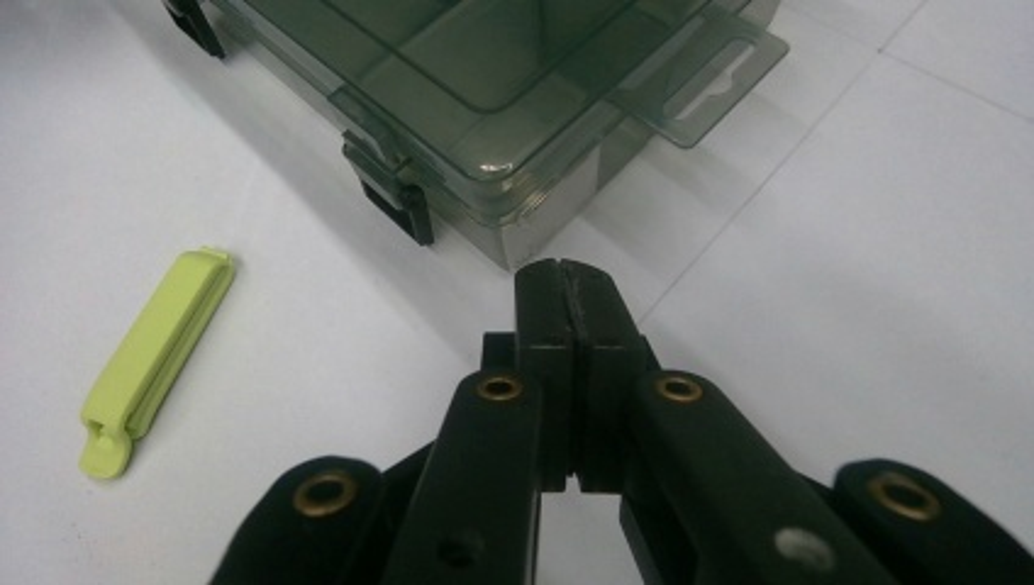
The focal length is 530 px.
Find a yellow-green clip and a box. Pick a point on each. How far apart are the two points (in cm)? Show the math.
Yellow-green clip: at (145, 364), depth ~ 13.9 cm
Box: at (496, 101), depth ~ 11.5 cm
Offset in the image plane ~ 11.2 cm
Depth offset = 13.9 - 11.5 = 2.4 cm
Straight-line distance = sqrt(offset in the image plane**2 + depth offset**2) = sqrt(11.2**2 + 2.4**2) = 11.5 cm
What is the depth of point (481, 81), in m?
0.118
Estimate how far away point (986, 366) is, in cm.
12.7
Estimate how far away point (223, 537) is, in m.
0.130
